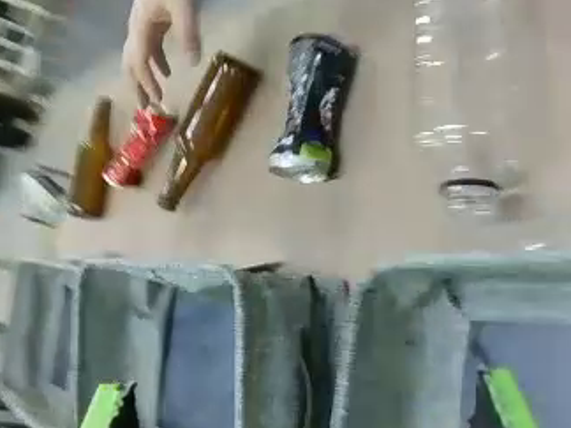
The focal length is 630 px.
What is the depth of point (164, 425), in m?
0.662
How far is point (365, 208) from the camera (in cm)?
53.0
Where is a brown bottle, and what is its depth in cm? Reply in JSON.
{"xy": [224, 92], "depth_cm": 67.3}
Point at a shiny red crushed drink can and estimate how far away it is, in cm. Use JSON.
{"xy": [154, 124], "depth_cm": 80.2}
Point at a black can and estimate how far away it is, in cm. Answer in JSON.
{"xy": [321, 62], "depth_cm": 55.3}
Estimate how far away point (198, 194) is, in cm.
73.5
